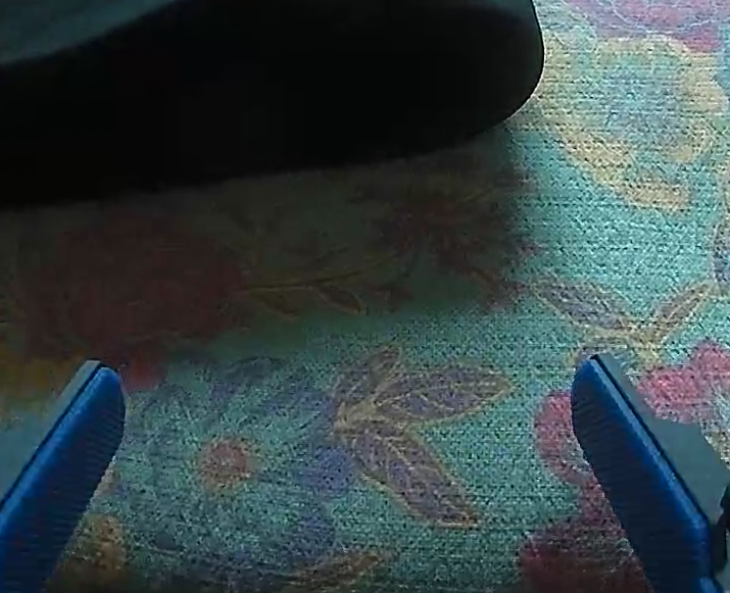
What's the distance to pixel (463, 470) from the camera position? No need to be exact. Tell me briefly.
Answer:
It's about 13cm away.
Say which is nearer to the lens: pixel (565, 459) or pixel (215, 181). Tell me briefly.
Answer:
Pixel (565, 459), it seems.
From where the camera stands, is pixel (655, 5) or pixel (409, 507) closer? Tell me briefly.
Answer:
Going with pixel (409, 507).
Not the pixel distance, the real one: how far is pixel (463, 470) from pixel (670, 274)? No need to be exact. Tell me briefly.
Answer:
roughly 7cm
How far off is pixel (173, 46) from whoever took this picture? No need to be exact. Tell me briefly.
Answer:
Approximately 16cm.
Work out how far pixel (670, 274) is from the camera's viewpoint. No need to be exact. Tell me briefly.
Answer:
Its depth is about 15cm.
Estimate the distance that separates pixel (655, 5) and pixel (215, 181). No need to be exact. Tell me briefly.
Answer:
17cm
